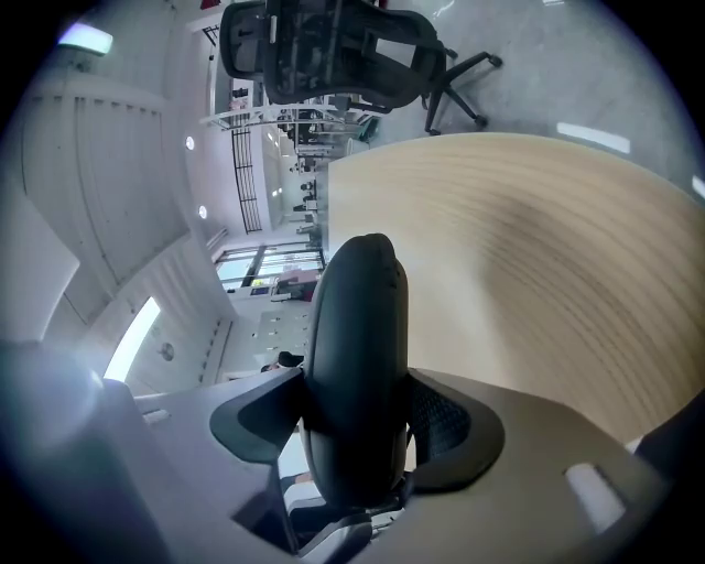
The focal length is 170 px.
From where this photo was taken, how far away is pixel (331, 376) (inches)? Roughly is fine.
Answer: 3 inches
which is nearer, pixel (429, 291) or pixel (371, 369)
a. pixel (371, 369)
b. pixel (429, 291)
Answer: a
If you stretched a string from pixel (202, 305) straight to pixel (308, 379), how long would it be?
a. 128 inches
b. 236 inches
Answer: a
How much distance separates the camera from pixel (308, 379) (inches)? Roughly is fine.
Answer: 3 inches
